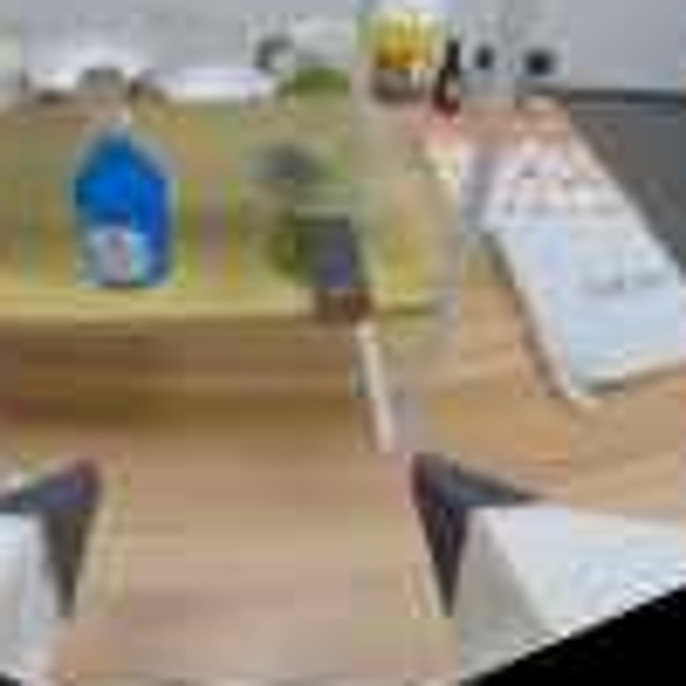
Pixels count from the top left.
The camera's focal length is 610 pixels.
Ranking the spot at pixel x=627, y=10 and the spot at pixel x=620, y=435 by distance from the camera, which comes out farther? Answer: The spot at pixel x=627, y=10
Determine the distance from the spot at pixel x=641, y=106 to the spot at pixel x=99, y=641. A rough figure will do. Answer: 9 feet
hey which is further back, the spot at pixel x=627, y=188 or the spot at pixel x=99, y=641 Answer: The spot at pixel x=627, y=188
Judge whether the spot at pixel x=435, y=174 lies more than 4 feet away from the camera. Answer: No
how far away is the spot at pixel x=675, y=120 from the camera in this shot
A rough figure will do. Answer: 7 feet
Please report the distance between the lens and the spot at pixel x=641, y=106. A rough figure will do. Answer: 8 feet
